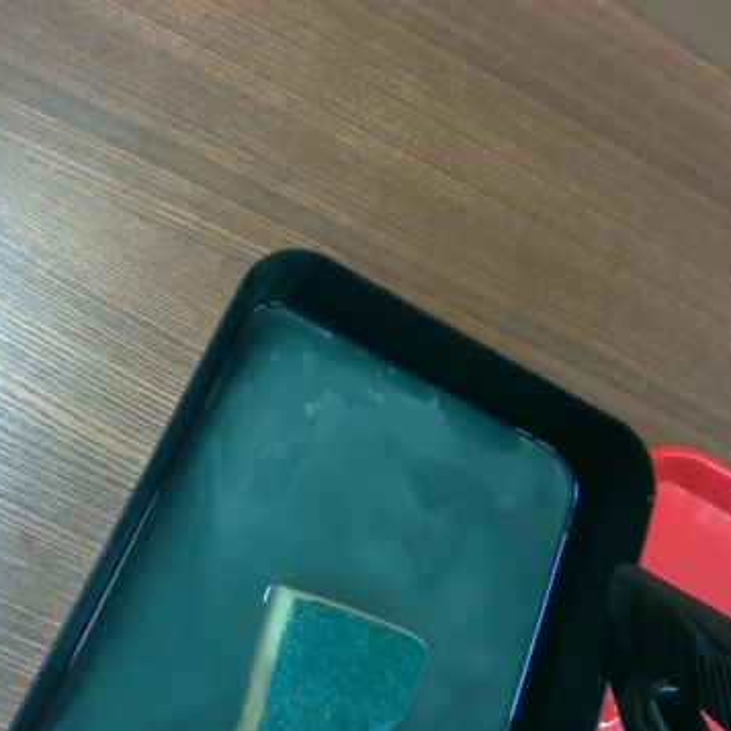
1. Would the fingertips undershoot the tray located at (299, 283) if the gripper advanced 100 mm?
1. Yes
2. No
1.
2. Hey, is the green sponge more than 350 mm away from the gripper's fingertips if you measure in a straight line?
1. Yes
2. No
2.
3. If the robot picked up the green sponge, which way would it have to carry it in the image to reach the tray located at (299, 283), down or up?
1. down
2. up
2.
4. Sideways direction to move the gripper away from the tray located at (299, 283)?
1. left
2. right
1.
